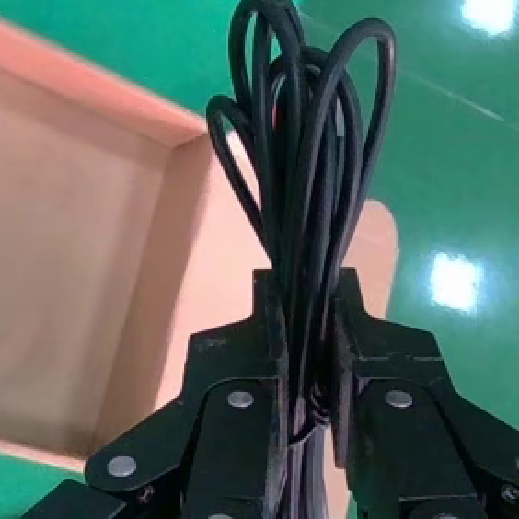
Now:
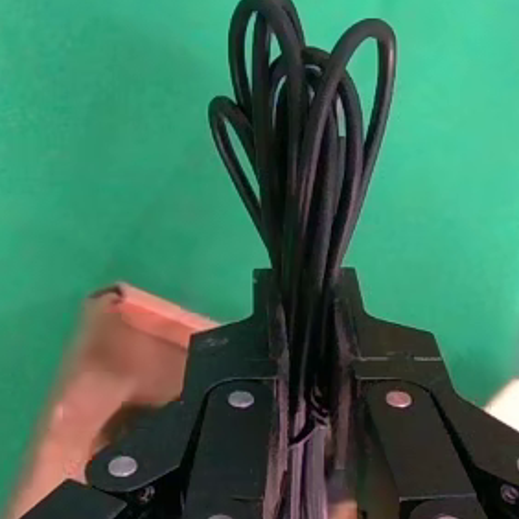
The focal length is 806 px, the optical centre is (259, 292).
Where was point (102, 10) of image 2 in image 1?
out of view
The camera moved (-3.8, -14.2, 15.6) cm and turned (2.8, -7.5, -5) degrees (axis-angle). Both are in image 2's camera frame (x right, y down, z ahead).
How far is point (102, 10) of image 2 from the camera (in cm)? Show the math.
In image 1: out of view, so can't triangulate
Depth ≈ 40.1 cm
